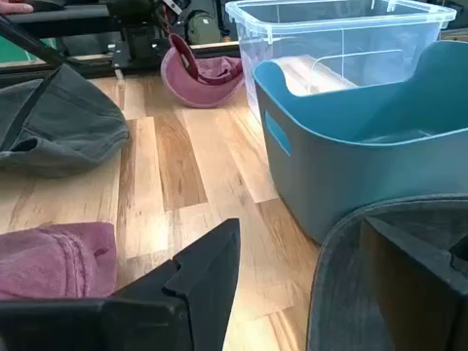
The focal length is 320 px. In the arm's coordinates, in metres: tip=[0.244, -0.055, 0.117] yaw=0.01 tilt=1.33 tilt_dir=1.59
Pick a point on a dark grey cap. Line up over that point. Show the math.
Dark grey cap: at (338, 292)
Spot straight below the gripper: below the picture
Error right in the picture ≈ 0.030 m
Error up in the picture ≈ 0.057 m
Picture right, in the arm's axes = (cos(yaw), sin(yaw)) = (cos(0.01), sin(0.01)) = (1.000, 0.010)
Picture up, in the arm's axes = (-sin(yaw), cos(yaw)) = (-0.010, 1.000)
Move = error right × picture right + error up × picture up = 0.030 × (1.000, 0.010) + 0.057 × (-0.010, 1.000) = (0.029, 0.057) m
Goal = tip + move = (0.244, -0.055) + (0.029, 0.057) = (0.273, 0.002) m
Distance to move = √(0.029² + 0.057²) = 0.064 m
Lined up already (within 0.02 m)? 0.064 ≥ 0.02, so no
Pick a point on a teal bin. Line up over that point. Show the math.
Teal bin: at (398, 127)
Spot straight below the gripper: below the picture
Error right in the picture ≈ 0.149 m
Error up in the picture ≈ 0.304 m
Picture right, in the arm's axes = (cos(yaw), sin(yaw)) = (cos(0.01), sin(0.01)) = (1.000, 0.010)
Picture up, in the arm's axes = (-sin(yaw), cos(yaw)) = (-0.010, 1.000)
Move = error right × picture right + error up × picture up = 0.149 × (1.000, 0.010) + 0.304 × (-0.010, 1.000) = (0.146, 0.305) m
Goal = tip + move = (0.244, -0.055) + (0.146, 0.305) = (0.390, 0.250) m
Distance to move = √(0.146² + 0.305²) = 0.338 m
Lined up already (within 0.02 m)? 0.338 ≥ 0.02, so no
